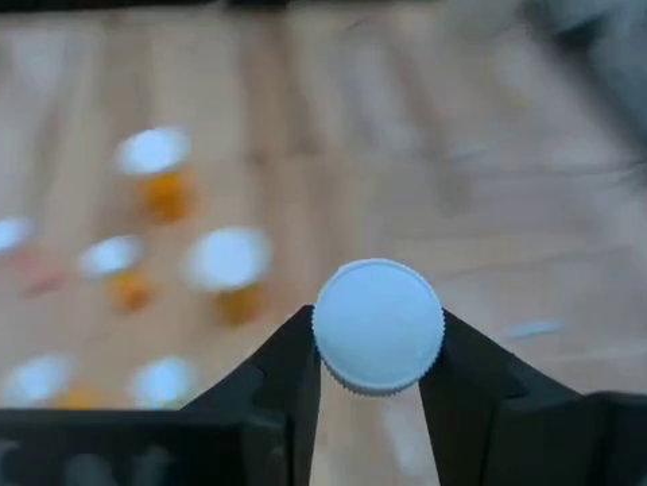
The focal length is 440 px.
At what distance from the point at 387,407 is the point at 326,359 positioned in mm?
240

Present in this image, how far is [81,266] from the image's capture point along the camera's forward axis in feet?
1.101

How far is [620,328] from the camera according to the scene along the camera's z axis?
35.0 centimetres

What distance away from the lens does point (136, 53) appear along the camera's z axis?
49.5 cm

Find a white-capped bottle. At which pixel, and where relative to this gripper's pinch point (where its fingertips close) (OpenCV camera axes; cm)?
(378, 326), offset (0.4, -0.4, -2.8)

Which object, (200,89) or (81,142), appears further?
(200,89)

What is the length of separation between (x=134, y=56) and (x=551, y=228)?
0.480 metres

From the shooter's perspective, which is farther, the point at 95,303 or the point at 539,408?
the point at 95,303

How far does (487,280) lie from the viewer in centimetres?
36.5

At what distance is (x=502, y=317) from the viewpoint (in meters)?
0.345

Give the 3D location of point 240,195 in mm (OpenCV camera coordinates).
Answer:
(-75, -43, 391)

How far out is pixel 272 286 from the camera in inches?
13.49

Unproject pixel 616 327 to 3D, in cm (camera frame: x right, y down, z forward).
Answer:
(23.1, 6.7, 35.1)

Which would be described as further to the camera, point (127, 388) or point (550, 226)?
point (550, 226)

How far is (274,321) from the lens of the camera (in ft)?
1.068

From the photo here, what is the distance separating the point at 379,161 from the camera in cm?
43.1

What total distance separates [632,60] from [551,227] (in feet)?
1.123

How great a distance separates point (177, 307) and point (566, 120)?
458 mm
